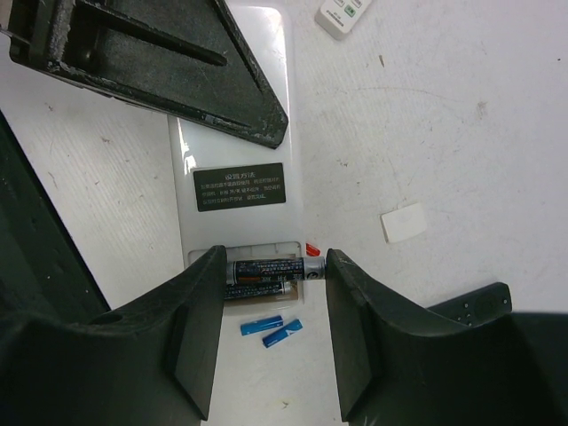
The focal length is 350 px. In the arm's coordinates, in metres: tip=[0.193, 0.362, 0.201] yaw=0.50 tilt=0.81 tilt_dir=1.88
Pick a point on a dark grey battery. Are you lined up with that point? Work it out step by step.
Dark grey battery: pixel (264, 271)
Spot straight below the gripper: (275, 255)
Error right in the picture ~ -0.006 m
Error up in the picture ~ -0.006 m
Picture right, in the arm's axes = (cos(yaw), sin(yaw)) = (cos(0.50), sin(0.50)) = (0.878, 0.479)
Picture up, in the arm's axes = (-sin(yaw), cos(yaw)) = (-0.479, 0.878)
Move = error right * picture right + error up * picture up = -0.006 * (0.878, 0.479) + (-0.006) * (-0.479, 0.878) = (-0.002, -0.008) m
Target = tip + move = (0.193, 0.362) + (-0.002, -0.008) = (0.191, 0.354) m
Length of the move = sqrt((-0.002)**2 + (-0.008)**2) = 0.008 m
Lined up (within 0.02 m)? 0.008 < 0.02, so yes
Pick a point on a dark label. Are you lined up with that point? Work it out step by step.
Dark label: pixel (247, 185)
Spot straight below the gripper: (275, 255)
Error right in the picture ~ -0.012 m
Error up in the picture ~ 0.030 m
Picture right, in the arm's axes = (cos(yaw), sin(yaw)) = (cos(0.50), sin(0.50)) = (0.878, 0.479)
Picture up, in the arm's axes = (-sin(yaw), cos(yaw)) = (-0.479, 0.878)
Move = error right * picture right + error up * picture up = -0.012 * (0.878, 0.479) + 0.030 * (-0.479, 0.878) = (-0.025, 0.021) m
Target = tip + move = (0.193, 0.362) + (-0.025, 0.021) = (0.168, 0.383) m
Length of the move = sqrt((-0.025)**2 + 0.021**2) = 0.033 m
Lined up (within 0.02 m)? 0.033 >= 0.02, so no
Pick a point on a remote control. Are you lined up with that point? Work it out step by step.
Remote control: pixel (338, 15)
Spot straight below the gripper: (275, 255)
Error right in the picture ~ 0.092 m
Error up in the picture ~ 0.190 m
Picture right, in the arm's axes = (cos(yaw), sin(yaw)) = (cos(0.50), sin(0.50)) = (0.878, 0.479)
Picture up, in the arm's axes = (-sin(yaw), cos(yaw)) = (-0.479, 0.878)
Move = error right * picture right + error up * picture up = 0.092 * (0.878, 0.479) + 0.190 * (-0.479, 0.878) = (-0.010, 0.211) m
Target = tip + move = (0.193, 0.362) + (-0.010, 0.211) = (0.183, 0.573) m
Length of the move = sqrt((-0.010)**2 + 0.211**2) = 0.211 m
Lined up (within 0.02 m)? 0.211 >= 0.02, so no
